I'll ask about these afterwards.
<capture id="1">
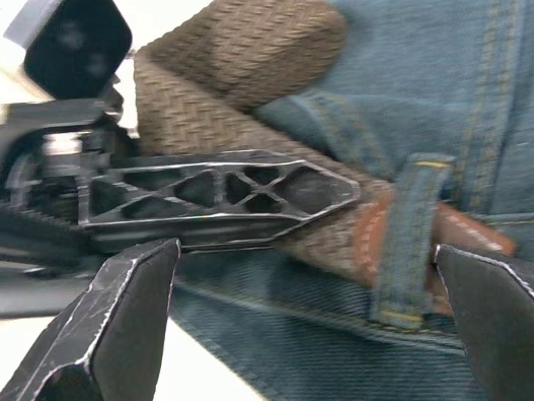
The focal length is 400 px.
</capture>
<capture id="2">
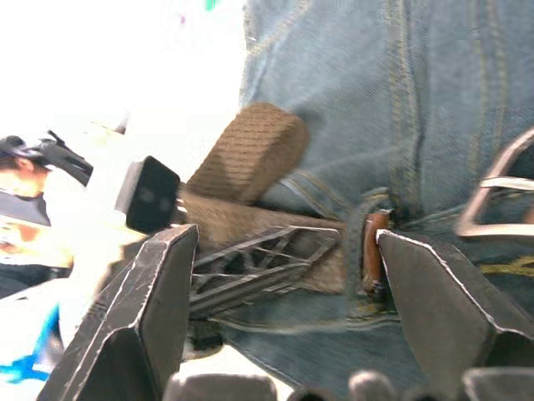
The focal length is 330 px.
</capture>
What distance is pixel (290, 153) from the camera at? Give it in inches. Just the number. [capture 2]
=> 7.4
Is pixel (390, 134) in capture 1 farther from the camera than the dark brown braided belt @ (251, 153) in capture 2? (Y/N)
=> N
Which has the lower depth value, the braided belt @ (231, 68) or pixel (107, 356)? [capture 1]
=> pixel (107, 356)
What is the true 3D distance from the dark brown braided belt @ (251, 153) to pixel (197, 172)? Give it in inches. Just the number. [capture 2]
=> 1.2
